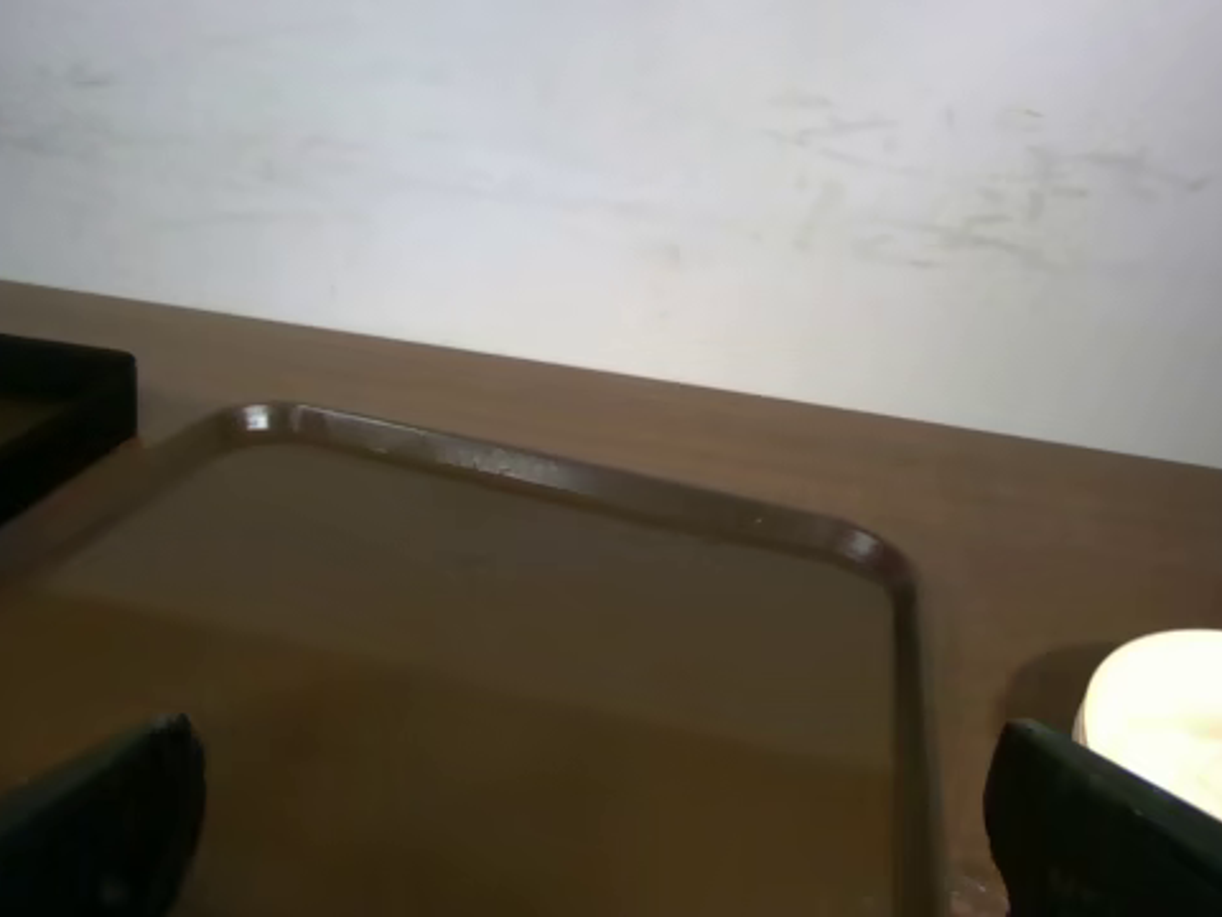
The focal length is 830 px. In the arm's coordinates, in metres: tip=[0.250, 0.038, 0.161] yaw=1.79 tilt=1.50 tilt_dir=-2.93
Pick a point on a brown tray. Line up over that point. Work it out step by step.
Brown tray: at (538, 671)
Going straight down, the gripper lands: below the picture
Error right in the picture ≈ -0.012 m
Error up in the picture ≈ 0.194 m
Picture right, in the arm's axes = (cos(yaw), sin(yaw)) = (cos(1.79), sin(1.79)) = (-0.217, 0.976)
Picture up, in the arm's axes = (-sin(yaw), cos(yaw)) = (-0.976, -0.217)
Move = error right × picture right + error up × picture up = -0.012 × (-0.217, 0.976) + 0.194 × (-0.976, -0.217) = (-0.187, -0.054) m
Goal = tip + move = (0.250, 0.038) + (-0.187, -0.054) = (0.063, -0.016) m
Length of the move = √((-0.187)² + (-0.054)²) = 0.195 m
Lined up to begin with (within 0.02 m)? 0.195 ≥ 0.02, so no
